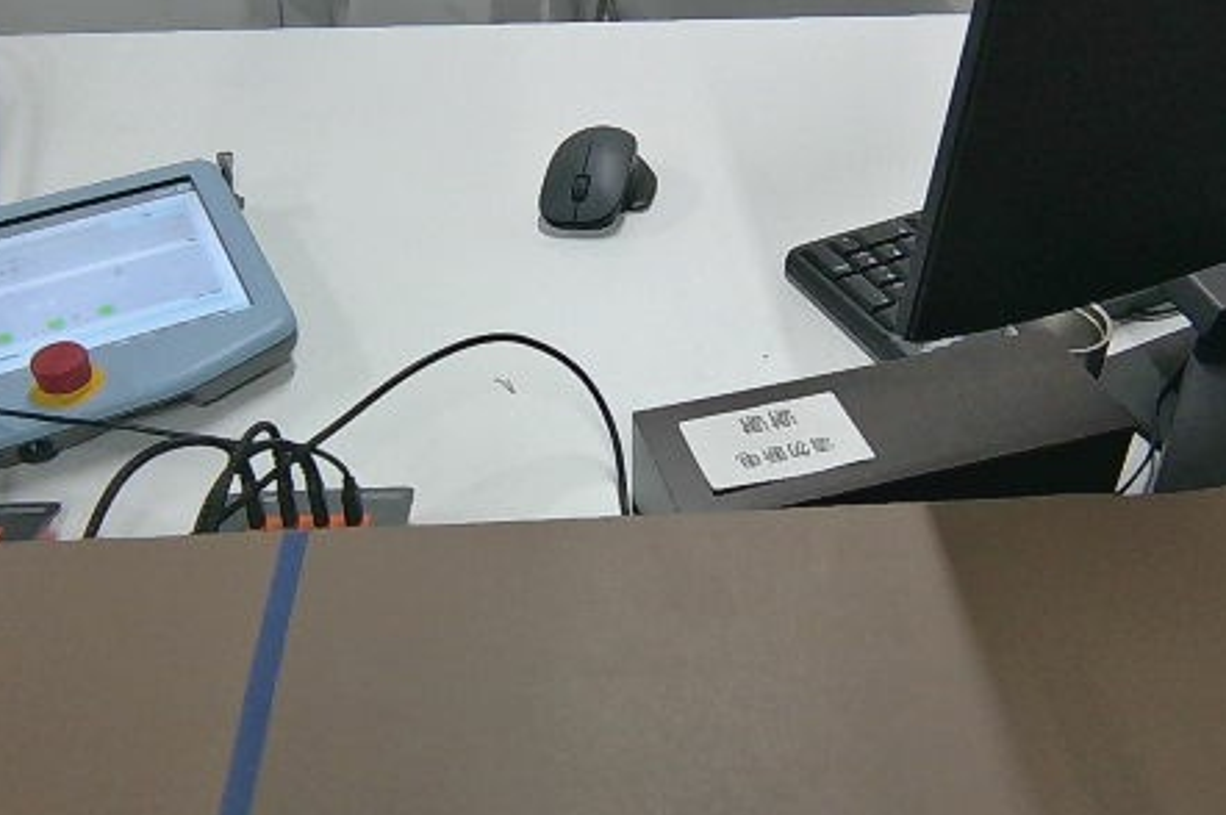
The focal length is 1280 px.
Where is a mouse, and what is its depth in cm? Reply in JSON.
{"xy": [597, 178], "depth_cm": 85.1}
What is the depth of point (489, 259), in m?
0.825
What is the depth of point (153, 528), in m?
0.638
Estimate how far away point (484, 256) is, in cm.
82.8
